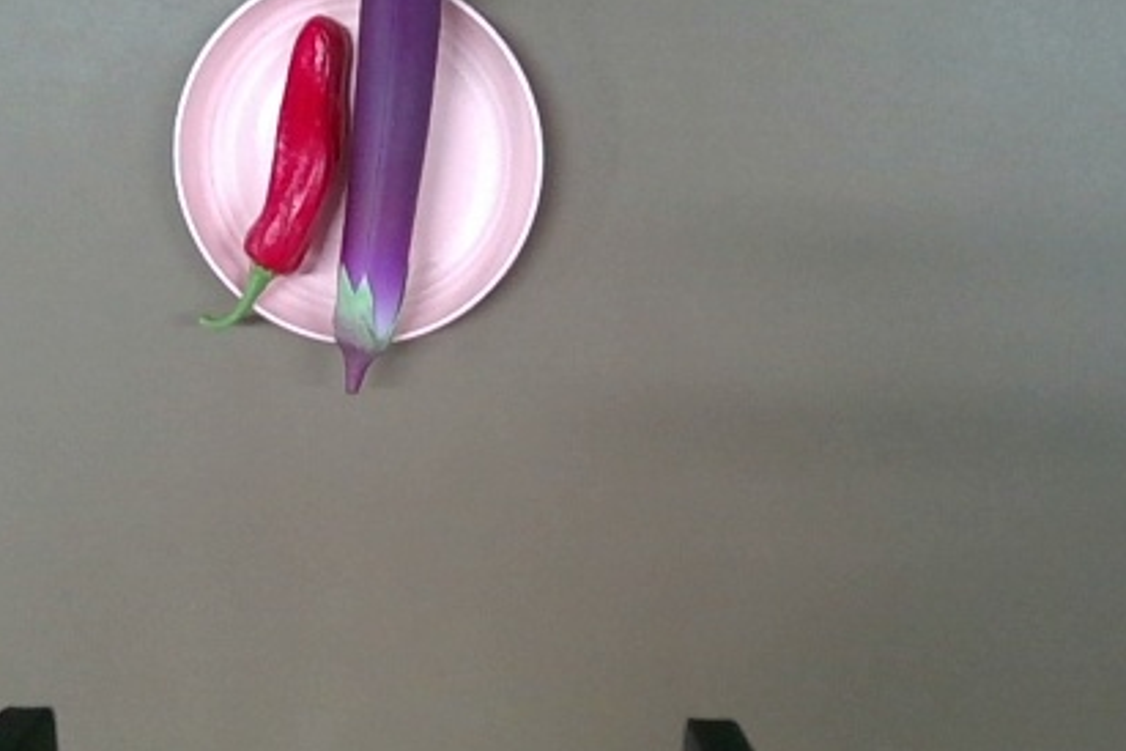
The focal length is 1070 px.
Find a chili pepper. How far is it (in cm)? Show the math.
Pixel: (310, 113)
Edge pixels: (245, 315), (343, 27)
Size in the image = √((343 - 245)² + (315 - 27)²) = 304 px
Physical size ≈ 16.2 cm
Depth = focal length · physical size / size in the image = 1070 · 16.2 / 304 = 57.0 cm
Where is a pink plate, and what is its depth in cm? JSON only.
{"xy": [489, 149], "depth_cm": 57.4}
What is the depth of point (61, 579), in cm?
66.9
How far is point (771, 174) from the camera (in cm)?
57.7
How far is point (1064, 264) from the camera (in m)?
0.579
